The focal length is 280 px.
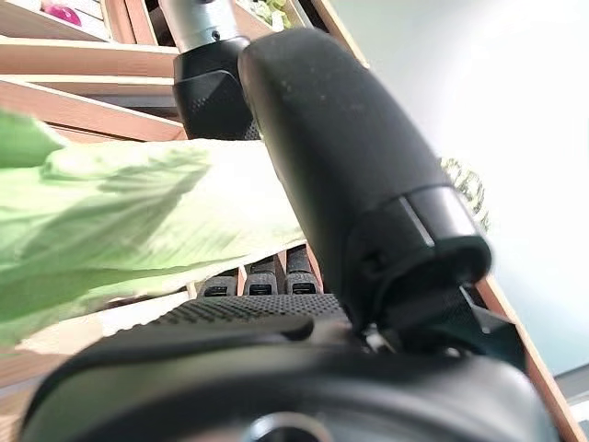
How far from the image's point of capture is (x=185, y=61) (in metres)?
0.204

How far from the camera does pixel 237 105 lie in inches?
8.29

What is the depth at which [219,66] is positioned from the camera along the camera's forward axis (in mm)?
208

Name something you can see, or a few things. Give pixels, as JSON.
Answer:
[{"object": "leaves", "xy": [138, 212]}]

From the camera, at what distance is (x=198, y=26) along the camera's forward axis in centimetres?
19.6

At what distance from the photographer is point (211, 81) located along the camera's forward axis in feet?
0.678
